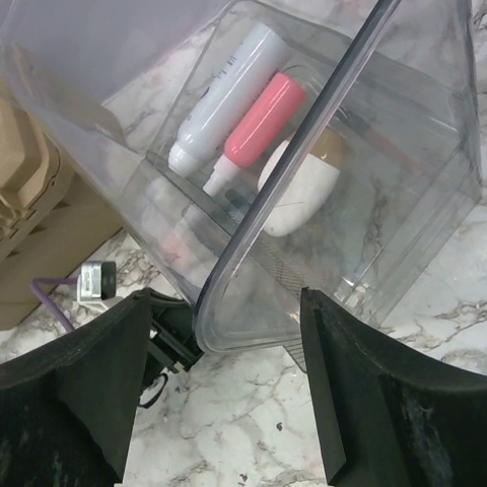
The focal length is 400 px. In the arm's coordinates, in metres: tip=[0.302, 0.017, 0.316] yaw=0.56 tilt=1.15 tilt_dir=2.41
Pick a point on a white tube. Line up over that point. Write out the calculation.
White tube: pixel (261, 55)
Where the gripper would land: (398, 315)
Error right in the picture ≈ -0.063 m
Error up in the picture ≈ 0.222 m
Picture right, in the arm's axes = (cos(yaw), sin(yaw)) = (cos(0.56), sin(0.56)) = (0.847, 0.531)
Picture up, in the arm's axes = (-sin(yaw), cos(yaw)) = (-0.531, 0.847)
Move = error right × picture right + error up × picture up = -0.063 × (0.847, 0.531) + 0.222 × (-0.531, 0.847) = (-0.171, 0.155) m
Target = tip + move = (0.302, 0.017) + (-0.171, 0.155) = (0.131, 0.172) m
Length of the move = √((-0.171)² + 0.155²) = 0.231 m
Lined up already (within 0.02 m)? 0.231 ≥ 0.02, so no
